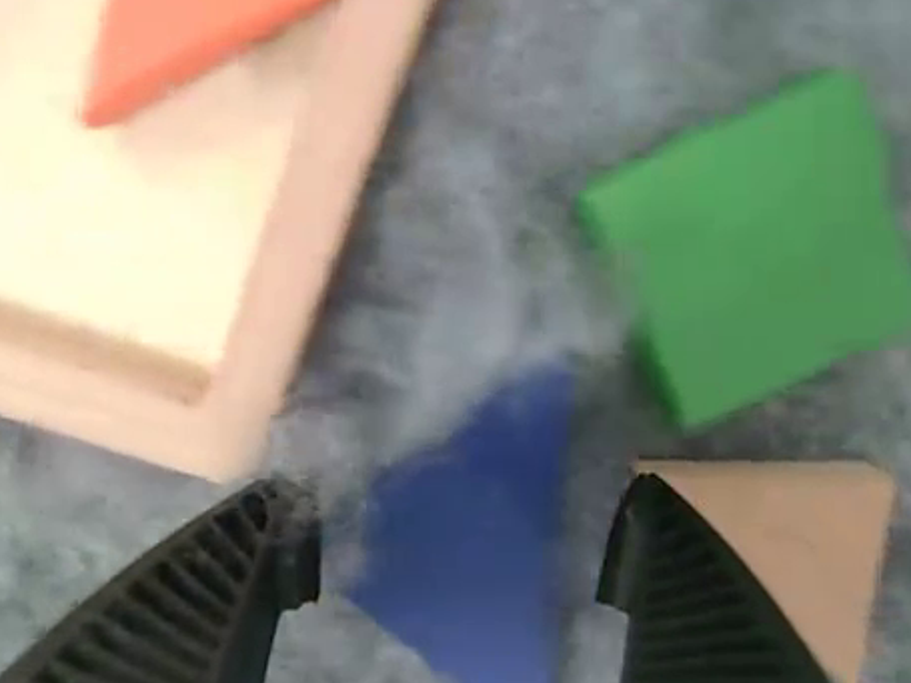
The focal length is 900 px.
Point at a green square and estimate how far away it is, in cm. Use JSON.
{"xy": [755, 241], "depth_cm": 11.3}
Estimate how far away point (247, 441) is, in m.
0.119
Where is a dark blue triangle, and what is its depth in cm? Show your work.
Pixel: (477, 551)
Opposite edges: (364, 547), (558, 559)
Span in the image = sqrt((558 - 364)^2 + (559 - 547)^2) = 194 px
Real span ≈ 2.8 cm
Depth = focal length * real span / span in the image = 900 * 2.8 / 194 = 13.0 cm
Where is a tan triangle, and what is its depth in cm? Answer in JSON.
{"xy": [797, 543], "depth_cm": 12.5}
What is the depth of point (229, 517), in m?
0.113
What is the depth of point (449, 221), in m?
0.121
